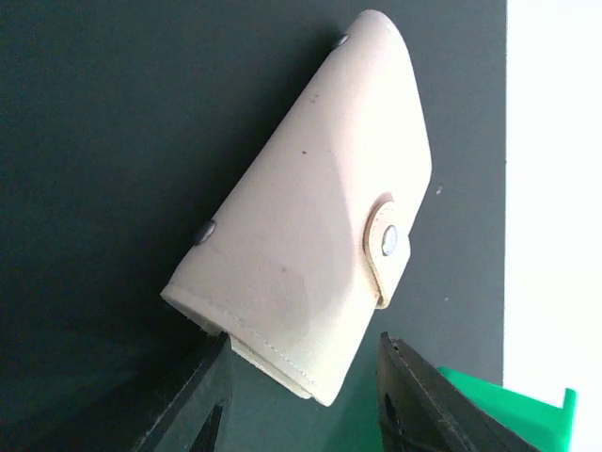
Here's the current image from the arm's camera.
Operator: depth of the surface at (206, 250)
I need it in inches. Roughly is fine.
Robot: 3
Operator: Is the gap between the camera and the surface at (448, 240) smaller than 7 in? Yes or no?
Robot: no
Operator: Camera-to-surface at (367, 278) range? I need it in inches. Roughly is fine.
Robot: 5
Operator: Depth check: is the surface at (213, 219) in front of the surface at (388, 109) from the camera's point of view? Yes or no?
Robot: yes
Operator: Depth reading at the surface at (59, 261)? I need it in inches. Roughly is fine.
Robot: 3
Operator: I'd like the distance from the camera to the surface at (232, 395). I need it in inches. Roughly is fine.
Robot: 4
